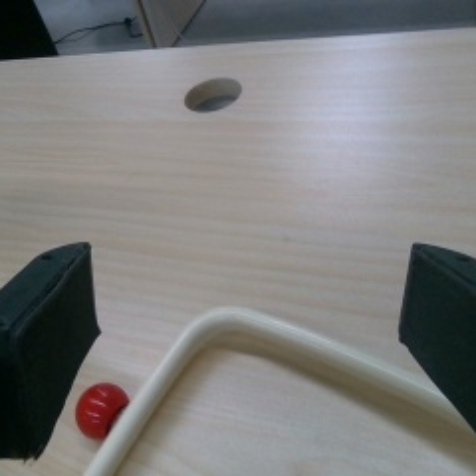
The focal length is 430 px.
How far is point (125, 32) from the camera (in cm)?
203.9
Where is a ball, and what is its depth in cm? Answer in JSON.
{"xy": [100, 409], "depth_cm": 19.5}
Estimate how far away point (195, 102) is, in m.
0.384
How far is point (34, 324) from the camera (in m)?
0.071
